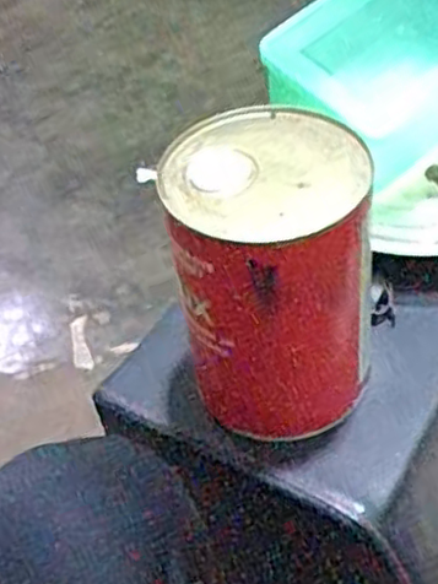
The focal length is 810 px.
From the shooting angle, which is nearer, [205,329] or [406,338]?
[205,329]

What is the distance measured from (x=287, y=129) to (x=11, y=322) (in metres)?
0.782

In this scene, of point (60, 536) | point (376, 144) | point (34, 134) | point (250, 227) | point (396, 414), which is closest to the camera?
point (250, 227)

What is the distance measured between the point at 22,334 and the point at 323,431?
2.335 ft

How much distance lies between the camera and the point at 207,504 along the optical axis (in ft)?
1.330

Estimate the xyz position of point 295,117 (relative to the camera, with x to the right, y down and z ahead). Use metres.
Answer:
(0.038, -0.087, 0.396)

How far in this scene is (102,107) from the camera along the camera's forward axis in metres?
1.610

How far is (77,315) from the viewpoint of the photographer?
1.088 meters

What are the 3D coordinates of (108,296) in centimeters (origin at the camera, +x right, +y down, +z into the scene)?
(-14.8, 0.5, 110.1)

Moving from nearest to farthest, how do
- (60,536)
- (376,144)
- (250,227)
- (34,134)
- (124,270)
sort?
(250,227), (60,536), (376,144), (124,270), (34,134)

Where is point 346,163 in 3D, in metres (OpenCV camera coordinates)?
(0.058, -0.059, 0.365)

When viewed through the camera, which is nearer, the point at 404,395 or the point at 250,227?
the point at 250,227

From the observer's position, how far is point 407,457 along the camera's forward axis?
43.3 cm

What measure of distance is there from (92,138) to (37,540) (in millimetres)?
1204

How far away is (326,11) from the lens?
1.683 feet

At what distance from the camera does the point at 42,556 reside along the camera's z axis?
385mm

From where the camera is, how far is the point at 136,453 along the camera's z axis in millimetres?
406

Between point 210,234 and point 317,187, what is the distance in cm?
5.4

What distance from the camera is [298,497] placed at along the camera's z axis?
415 mm

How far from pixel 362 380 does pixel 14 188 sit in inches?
37.64

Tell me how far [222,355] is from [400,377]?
11.7cm

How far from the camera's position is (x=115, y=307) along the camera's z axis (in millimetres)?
1084

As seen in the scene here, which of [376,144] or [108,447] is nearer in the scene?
[108,447]
